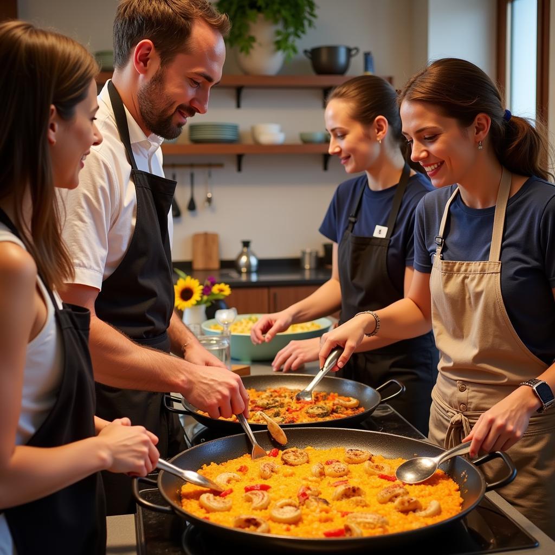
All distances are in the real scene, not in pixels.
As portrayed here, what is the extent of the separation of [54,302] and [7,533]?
1.15ft

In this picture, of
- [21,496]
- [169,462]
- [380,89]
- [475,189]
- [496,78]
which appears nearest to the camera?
[21,496]

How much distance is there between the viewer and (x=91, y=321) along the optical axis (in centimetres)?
148

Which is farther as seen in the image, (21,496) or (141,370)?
(141,370)

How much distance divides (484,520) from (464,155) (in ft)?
3.19

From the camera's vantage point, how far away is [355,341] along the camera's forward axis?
187 centimetres

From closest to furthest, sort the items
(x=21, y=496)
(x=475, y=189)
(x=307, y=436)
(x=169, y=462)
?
(x=21, y=496), (x=169, y=462), (x=307, y=436), (x=475, y=189)

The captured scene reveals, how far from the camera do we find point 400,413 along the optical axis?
238 cm

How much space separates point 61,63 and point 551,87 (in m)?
3.79

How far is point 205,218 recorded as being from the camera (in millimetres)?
5457

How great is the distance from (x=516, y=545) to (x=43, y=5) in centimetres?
520

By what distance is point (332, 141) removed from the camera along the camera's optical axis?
2.71 metres

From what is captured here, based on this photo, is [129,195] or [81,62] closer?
[81,62]

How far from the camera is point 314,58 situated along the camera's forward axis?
16.8 feet

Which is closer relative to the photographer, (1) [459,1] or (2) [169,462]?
(2) [169,462]

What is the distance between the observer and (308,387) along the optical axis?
183 cm

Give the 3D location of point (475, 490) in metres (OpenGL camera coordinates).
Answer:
(0.34, -0.37, -1.17)

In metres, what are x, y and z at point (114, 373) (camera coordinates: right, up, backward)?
(-0.37, -0.22, -1.51)

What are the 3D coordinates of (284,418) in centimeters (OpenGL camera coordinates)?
(2, -35, -169)

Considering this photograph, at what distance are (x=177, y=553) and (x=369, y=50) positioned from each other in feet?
16.5

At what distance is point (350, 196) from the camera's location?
110 inches

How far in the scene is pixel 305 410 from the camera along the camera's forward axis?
5.76ft

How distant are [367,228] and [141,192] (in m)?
1.14
